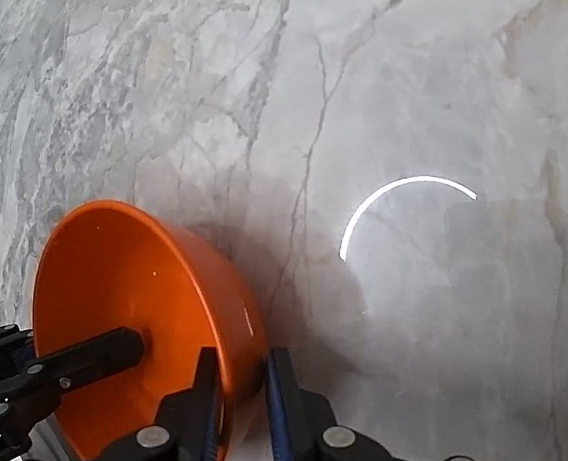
Operator: Measured from the camera, is the spot at pixel [430, 250] farther than the spot at pixel [62, 267]?
(1) Yes
(2) No
Robot: (2) No
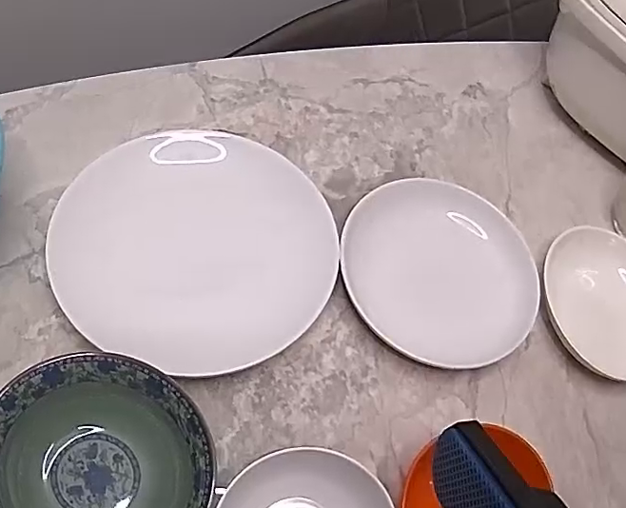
Operator: Measured from the camera, is the spot at pixel [462, 94] farther than the spot at pixel [242, 166]?
(1) Yes
(2) No
Robot: (1) Yes
